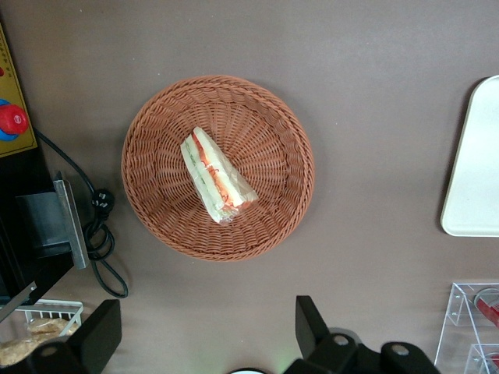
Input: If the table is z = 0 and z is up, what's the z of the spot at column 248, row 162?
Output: 2cm.
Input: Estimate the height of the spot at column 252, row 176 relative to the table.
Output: 2cm.
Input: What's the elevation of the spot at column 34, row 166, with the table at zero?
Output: 3cm.
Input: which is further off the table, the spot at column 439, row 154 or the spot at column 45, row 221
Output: The spot at column 45, row 221.
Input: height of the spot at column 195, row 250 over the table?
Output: 5cm.
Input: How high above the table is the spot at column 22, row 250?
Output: 12cm.
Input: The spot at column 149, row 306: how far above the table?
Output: 0cm.
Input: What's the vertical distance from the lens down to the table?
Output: 49cm.
